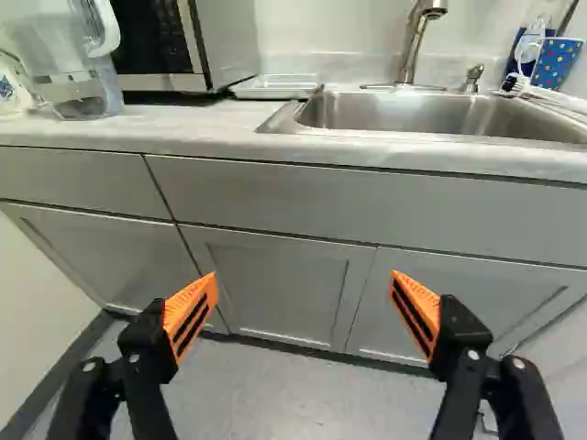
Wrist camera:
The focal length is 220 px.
**Question:** What's the camera depth reading for the point at <393, 361>? No need to be exact. Reply in plain English.
**Answer:** Maybe 77 cm.

**Question:** From the camera, how far is the counter seen at <193, 129>? No need to be exact. Reply in plain English.
**Answer:** Close to 39 cm.

**Question:** I need the depth offset of the point at <352, 375> relative to the point at <220, 67>, please. No need to be exact. Reply in plain English.
**Answer:** Close to 27 cm.

**Question:** How long would a straight line from the gray cabinets seen at <276, 290> to the faucet seen at <415, 42> be? No need to be exact. Reply in plain English.
**Answer:** Roughly 78 cm in a straight line.

**Question:** Identify the one closer to the camera: the point at <300, 13> or the faucet seen at <415, 42>. Reply in plain English.
**Answer:** The faucet seen at <415, 42>.

